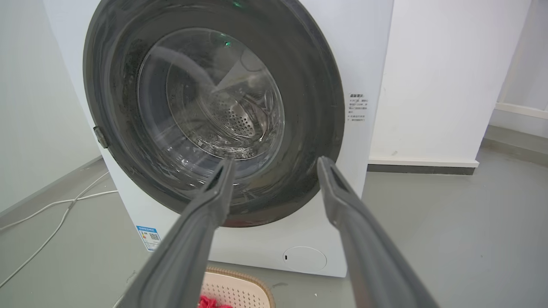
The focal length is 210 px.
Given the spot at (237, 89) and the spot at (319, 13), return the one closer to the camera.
The spot at (319, 13).
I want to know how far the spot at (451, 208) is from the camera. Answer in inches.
31.4 in.
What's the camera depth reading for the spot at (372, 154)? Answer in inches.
40.5 in.
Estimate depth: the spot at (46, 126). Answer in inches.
41.3 in.
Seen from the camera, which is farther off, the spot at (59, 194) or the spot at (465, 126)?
The spot at (59, 194).
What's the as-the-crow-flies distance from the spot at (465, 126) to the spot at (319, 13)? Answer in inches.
37.8 in.
